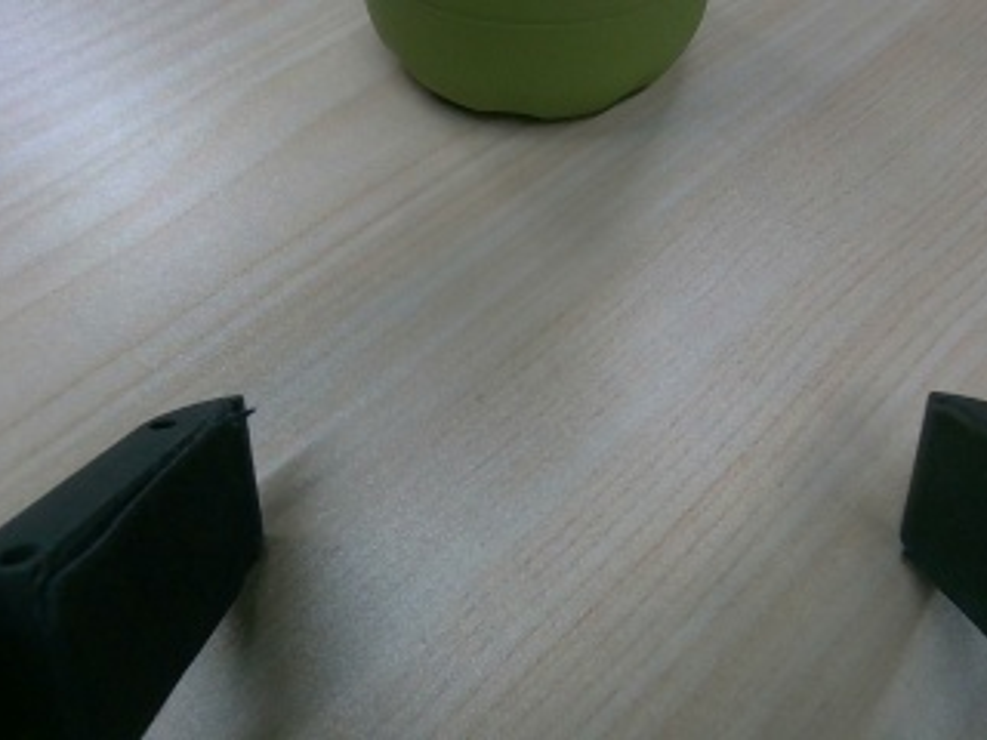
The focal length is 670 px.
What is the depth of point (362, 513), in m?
0.098
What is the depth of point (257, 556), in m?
0.093
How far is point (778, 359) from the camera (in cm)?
11.0
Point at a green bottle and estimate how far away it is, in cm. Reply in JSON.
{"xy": [528, 57], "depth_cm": 11.7}
